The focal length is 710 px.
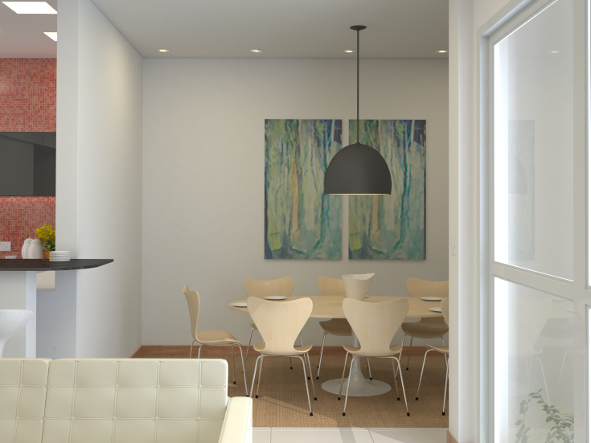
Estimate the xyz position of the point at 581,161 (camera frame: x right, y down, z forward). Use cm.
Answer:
(122, -26, 306)

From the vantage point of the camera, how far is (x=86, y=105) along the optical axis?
5.34 m

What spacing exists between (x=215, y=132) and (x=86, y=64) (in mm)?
2416

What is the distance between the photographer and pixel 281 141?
7.62m

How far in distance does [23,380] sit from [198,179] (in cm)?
466

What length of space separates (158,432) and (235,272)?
15.1 ft

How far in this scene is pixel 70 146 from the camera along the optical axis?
5.12 meters

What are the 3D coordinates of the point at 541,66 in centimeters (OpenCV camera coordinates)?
(122, -77, 354)

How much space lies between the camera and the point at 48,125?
24.8ft

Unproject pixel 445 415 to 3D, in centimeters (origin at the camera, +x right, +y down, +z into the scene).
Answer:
(115, 149, 557)

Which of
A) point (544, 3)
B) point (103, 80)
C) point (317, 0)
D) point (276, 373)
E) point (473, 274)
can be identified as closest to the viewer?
point (544, 3)

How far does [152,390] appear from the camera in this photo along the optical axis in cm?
311

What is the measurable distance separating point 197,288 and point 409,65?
331cm

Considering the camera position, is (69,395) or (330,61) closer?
(69,395)

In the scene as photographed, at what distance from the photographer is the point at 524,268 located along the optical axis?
12.5 ft

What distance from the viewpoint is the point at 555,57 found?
3.37m

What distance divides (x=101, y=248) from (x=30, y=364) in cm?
281

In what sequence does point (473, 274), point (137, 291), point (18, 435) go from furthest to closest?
point (137, 291), point (473, 274), point (18, 435)

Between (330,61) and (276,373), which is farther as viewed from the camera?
(330,61)

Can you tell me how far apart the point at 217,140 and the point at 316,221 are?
1.38 metres

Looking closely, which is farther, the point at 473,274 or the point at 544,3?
the point at 473,274

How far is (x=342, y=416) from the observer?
18.1 ft

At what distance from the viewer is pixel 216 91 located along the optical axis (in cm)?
761
